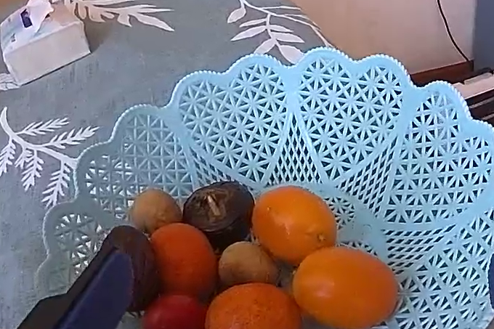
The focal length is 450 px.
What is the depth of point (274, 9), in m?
0.477
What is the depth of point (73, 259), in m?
0.185
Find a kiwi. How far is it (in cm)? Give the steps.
Position in the image: (244, 263)
Endpoints: (218, 265), (274, 261)
Apparent size = sqrt((274 - 218)**2 + (265 - 261)**2) = 56 px
Actual size ~ 2.6 cm
Depth = focal length * actual size / apparent size = 450 * 2.6 / 56 = 20.9 cm
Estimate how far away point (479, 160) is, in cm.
18.8
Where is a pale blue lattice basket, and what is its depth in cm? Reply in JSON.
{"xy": [397, 155], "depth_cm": 23.3}
